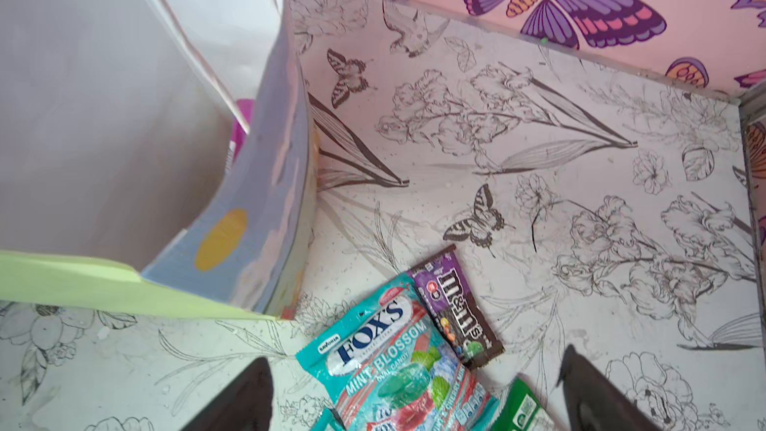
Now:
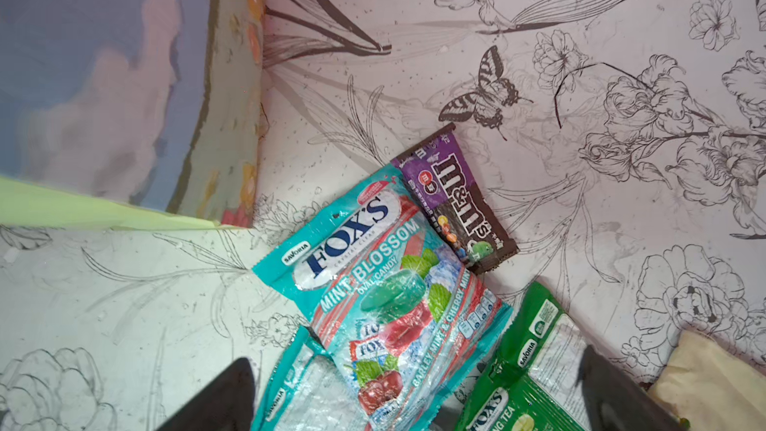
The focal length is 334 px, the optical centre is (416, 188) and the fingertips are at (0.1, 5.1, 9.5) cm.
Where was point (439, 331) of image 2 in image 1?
[439, 418]
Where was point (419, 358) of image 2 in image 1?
out of view
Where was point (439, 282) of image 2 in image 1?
[440, 375]
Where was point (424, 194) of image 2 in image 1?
[430, 300]
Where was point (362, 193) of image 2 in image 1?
[382, 296]
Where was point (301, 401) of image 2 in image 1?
out of view
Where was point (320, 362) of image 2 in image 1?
out of view
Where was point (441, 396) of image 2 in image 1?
out of view
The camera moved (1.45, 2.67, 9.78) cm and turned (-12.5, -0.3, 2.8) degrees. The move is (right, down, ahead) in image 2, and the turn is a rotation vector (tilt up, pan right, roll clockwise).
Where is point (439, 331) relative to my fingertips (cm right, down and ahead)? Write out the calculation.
In image 1: (439, 418)
Lens distortion: small
Without the rotation = (439, 418) rotated by (12.5, 0.3, -2.8) degrees = (446, 322)
Disparity in y = 322 - 331 = -9 px, too small to triangulate
Depth by eye ≈ 25.6 cm
Right of the camera ≈ 1.7 cm
Down from the camera ≈ 10.3 cm
From the fingertips = (right, down, depth) - fingertips = (1.7, 10.3, 25.6) - (0.1, 5.1, 9.5) = (1.6, 5.2, 16.1) cm
Between the fingers? no
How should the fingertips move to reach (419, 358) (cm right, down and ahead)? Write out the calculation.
In image 1: out of view, so can't triangulate
Depth by eye ≈ 25.3 cm
Right of the camera ≈ 0.2 cm
Down from the camera ≈ 12.1 cm
From the fingertips = (right, down, depth) - fingertips = (0.2, 12.1, 25.3) - (0.1, 5.1, 9.5) = (0.1, 7.0, 15.8) cm
Between the fingers? no
